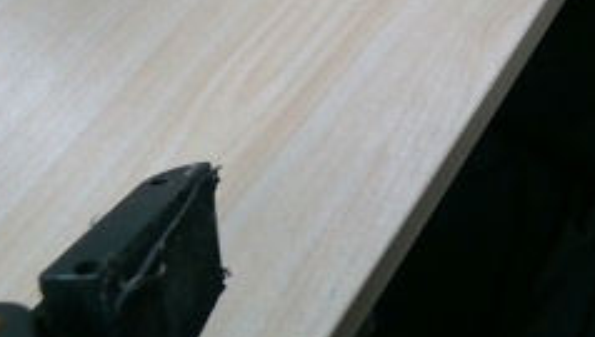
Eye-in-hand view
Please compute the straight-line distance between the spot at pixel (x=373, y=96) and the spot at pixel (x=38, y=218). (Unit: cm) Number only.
10.8

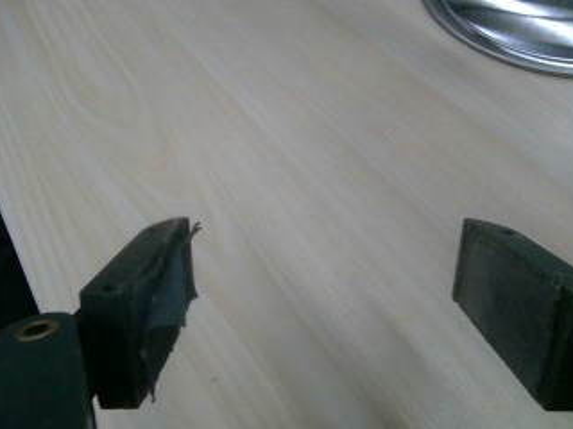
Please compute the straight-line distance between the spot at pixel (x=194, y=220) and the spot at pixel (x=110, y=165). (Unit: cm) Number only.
4.9

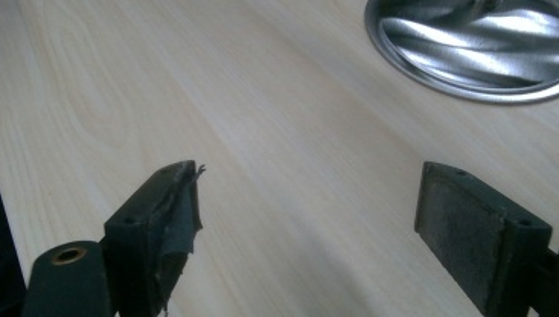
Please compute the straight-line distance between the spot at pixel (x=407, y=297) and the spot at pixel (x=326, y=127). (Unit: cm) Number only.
9.5

